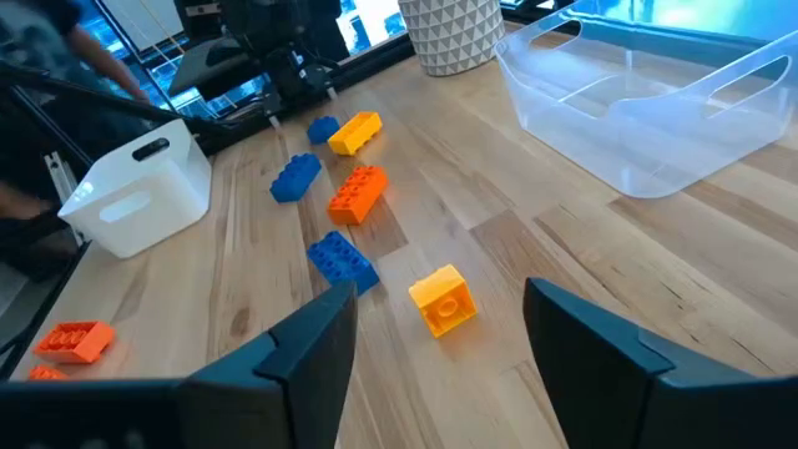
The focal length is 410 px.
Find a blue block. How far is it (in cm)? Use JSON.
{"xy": [342, 263], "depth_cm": 31.2}
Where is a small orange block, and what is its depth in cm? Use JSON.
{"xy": [439, 292], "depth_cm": 24.2}
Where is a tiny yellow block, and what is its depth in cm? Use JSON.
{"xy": [364, 125], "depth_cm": 50.0}
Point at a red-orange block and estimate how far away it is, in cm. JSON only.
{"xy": [358, 193], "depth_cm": 38.0}
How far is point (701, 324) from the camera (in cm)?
20.7
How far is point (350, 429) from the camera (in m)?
0.23
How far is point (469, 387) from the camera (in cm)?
22.5
